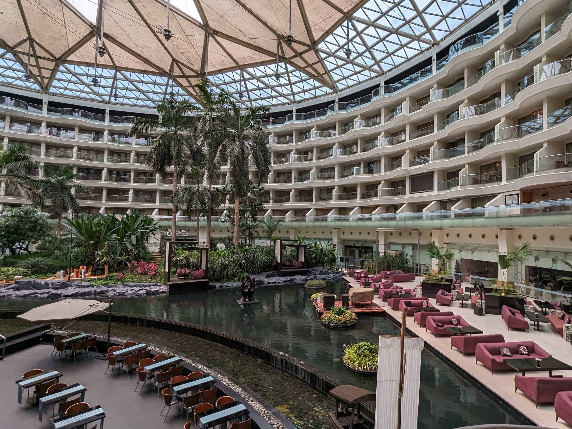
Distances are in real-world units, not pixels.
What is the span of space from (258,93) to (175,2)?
56.9 ft

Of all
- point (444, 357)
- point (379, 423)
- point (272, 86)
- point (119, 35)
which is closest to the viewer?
point (379, 423)

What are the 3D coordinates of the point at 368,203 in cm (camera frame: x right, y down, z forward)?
(1015, -138, 3854)

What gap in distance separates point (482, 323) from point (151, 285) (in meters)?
21.7

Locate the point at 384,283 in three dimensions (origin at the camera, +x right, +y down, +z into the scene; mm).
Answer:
(6729, 4673, 21319)

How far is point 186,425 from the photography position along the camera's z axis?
7168mm

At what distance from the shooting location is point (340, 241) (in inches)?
1650

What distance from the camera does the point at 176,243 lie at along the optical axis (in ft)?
83.5

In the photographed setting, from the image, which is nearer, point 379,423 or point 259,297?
point 379,423

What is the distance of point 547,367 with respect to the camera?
7.67 meters

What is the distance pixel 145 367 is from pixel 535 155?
80.9 ft

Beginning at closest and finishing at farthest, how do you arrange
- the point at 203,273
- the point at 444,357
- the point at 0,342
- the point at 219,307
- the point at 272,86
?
the point at 444,357 < the point at 0,342 < the point at 219,307 < the point at 203,273 < the point at 272,86

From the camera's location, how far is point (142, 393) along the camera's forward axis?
31.2ft

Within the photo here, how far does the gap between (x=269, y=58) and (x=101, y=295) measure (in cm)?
3081

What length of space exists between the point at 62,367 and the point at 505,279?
23.5 m

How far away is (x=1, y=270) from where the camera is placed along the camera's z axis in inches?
1093

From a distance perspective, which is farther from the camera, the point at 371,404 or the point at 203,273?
the point at 203,273

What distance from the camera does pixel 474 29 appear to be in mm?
28262

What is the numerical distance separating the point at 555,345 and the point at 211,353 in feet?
41.6

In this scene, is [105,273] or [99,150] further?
[99,150]

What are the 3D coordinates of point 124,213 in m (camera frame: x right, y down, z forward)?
(-23.30, -0.09, 50.37)

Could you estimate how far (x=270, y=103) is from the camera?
51320 millimetres

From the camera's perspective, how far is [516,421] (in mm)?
6740
